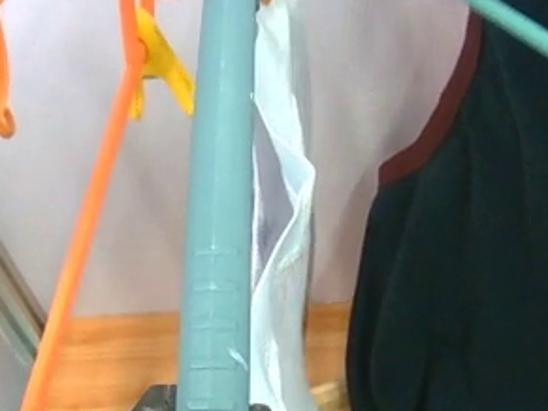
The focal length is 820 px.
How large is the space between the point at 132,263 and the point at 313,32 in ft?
0.931

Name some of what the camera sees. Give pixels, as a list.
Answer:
- grey-blue hanger (219, 191)

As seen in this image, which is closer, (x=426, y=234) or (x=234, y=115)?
(x=234, y=115)

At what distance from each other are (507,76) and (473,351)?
0.686ft

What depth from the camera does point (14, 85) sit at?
577 mm

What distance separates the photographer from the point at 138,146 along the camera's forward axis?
2.038 feet

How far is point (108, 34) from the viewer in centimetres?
54.9

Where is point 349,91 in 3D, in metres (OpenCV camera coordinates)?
(0.050, -0.076, 0.573)

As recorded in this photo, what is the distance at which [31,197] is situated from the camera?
2.155 ft

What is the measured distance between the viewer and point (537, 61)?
1.370 feet

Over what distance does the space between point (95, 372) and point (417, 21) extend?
0.417m

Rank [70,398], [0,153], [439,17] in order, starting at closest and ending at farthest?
[439,17] < [0,153] < [70,398]

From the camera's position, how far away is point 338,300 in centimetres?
74.1

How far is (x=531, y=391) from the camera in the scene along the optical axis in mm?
538

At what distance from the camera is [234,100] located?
0.506ft

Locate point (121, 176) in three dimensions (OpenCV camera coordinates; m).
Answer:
(-0.121, -0.022, 0.643)

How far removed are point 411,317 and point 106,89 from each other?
267mm

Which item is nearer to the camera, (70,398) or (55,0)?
(55,0)
